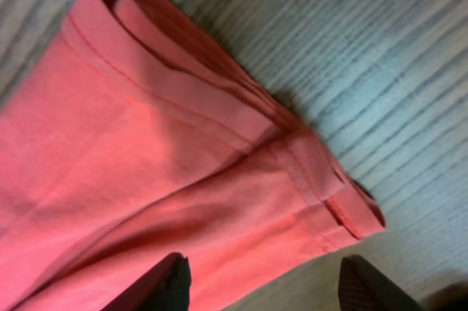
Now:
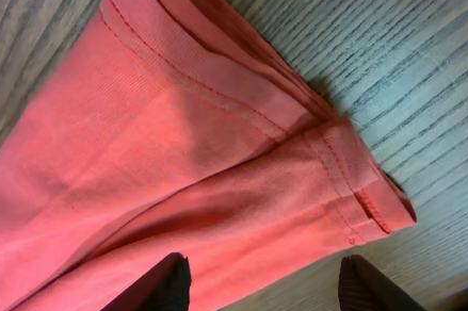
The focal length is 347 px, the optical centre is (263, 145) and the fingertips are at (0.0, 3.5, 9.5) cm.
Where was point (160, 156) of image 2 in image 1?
[128, 172]
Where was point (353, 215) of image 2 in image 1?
[324, 223]
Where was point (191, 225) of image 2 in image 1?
[162, 239]
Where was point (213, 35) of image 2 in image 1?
[175, 53]
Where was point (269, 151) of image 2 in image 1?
[236, 163]
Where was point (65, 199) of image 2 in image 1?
[32, 218]
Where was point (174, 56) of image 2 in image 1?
[136, 74]
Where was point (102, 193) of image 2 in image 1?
[70, 211]
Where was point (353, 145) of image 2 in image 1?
[317, 155]
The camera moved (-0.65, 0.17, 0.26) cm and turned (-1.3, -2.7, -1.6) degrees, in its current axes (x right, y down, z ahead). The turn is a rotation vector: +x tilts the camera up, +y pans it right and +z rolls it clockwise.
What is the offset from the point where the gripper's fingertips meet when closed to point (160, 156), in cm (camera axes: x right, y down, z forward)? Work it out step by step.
Match in image 1: (128, 172)
Lens distortion: small
With the camera's turn undone = (128, 172) rotated by (1.3, 2.7, 1.6) degrees = (146, 160)
Parallax in x = 146 − 160 = -14 px
Pixels from centre = 146 − 263 = -117 px
Depth = (focal length × move right − pixels from centre × move ahead) ÷ parallax = (347 × (-0.65) − (-117) × 0.26) ÷ (-14) = (-225.55 − (-30.42)) ÷ (-14) = -195.13 ÷ (-14) = 13.9 cm
Right of the camera = (x − centre x) × depth ÷ focal length = (160 − 263) × 13.9 ÷ 347 = -4.1 cm
Down from the camera = (y − centre y) × depth ÷ focal length = (156 − 145) × 13.9 ÷ 347 = 0.4 cm
From the fingertips = (right, down, depth) − fingertips = (-4.1, 0.4, 13.9) − (0.0, 3.5, 9.5) = (-4.1, -3.1, 4.4) cm
Would the fingertips close on that exact spot? no
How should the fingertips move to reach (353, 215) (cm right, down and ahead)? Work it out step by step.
Match in image 1: (324, 223)
Lens distortion: small
With the camera's turn undone = (324, 223) rotated by (1.3, 2.7, 1.6) degrees = (339, 217)
Parallax in x = 339 − 353 = -14 px
Pixels from centre = 339 − 263 = 76 px
Depth = (focal length × move right − pixels from centre × move ahead) ÷ parallax = (347 × (-0.65) − 76 × 0.26) ÷ (-14) = (-225.55 − 19.76) ÷ (-14) = -245.31 ÷ (-14) = 17.5 cm
Right of the camera = (x − centre x) × depth ÷ focal length = (353 − 263) × 17.5 ÷ 347 = 4.5 cm
Down from the camera = (y − centre y) × depth ÷ focal length = (215 − 145) × 17.5 ÷ 347 = 3.5 cm
From the fingertips = (right, down, depth) − fingertips = (4.5, 3.5, 17.5) − (0.0, 3.5, 9.5) = (4.5, 0.0, 8.0) cm
Would the fingertips close on that exact spot? no
